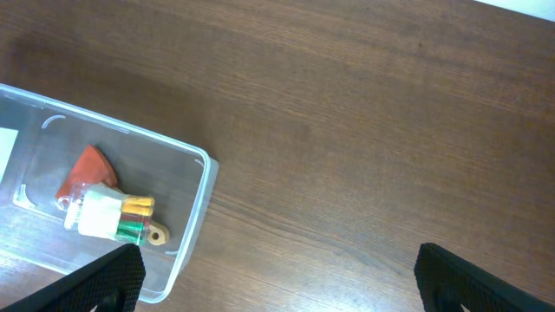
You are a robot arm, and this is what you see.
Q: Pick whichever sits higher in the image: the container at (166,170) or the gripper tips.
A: the container at (166,170)
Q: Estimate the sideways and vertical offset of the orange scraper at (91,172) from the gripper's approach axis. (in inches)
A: left 10.8 in, down 4.9 in
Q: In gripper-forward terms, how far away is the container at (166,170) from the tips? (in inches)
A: 11.9 in
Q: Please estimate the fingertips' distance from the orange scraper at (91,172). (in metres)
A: 0.421 m
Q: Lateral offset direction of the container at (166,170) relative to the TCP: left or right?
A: left
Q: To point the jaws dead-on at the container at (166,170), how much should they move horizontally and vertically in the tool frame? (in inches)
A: left 6.5 in, down 4.9 in
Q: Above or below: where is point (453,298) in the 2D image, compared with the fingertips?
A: below
